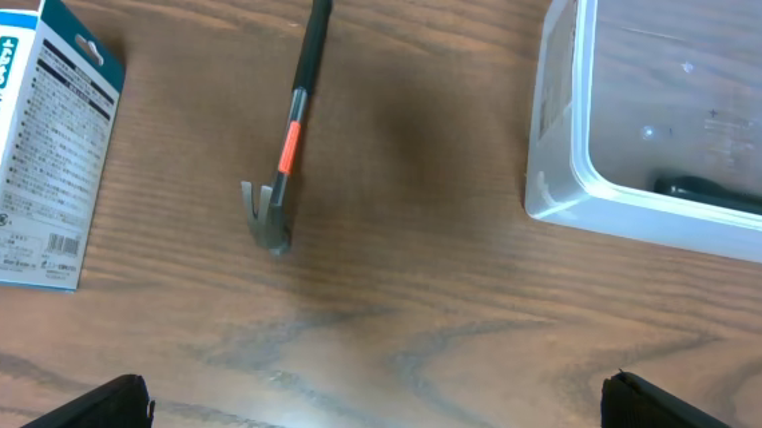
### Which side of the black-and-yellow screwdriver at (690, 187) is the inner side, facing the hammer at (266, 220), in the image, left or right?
left

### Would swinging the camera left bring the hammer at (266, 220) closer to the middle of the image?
yes

